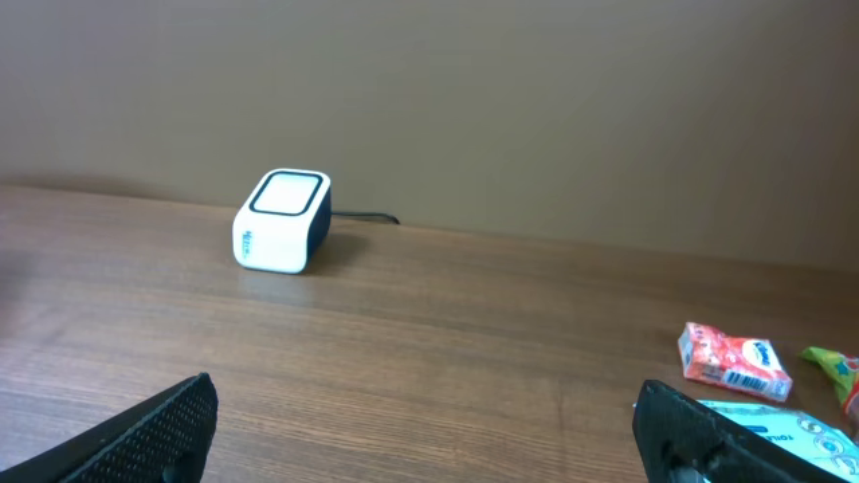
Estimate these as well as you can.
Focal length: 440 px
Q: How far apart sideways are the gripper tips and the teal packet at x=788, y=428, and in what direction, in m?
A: Right: 0.250 m.
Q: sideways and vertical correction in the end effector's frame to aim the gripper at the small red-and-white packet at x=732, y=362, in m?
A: Right: 0.257 m and down: 0.174 m.
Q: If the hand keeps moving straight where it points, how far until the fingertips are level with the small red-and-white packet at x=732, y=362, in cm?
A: 21.8 cm.
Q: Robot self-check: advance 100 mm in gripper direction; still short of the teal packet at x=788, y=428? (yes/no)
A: Yes.
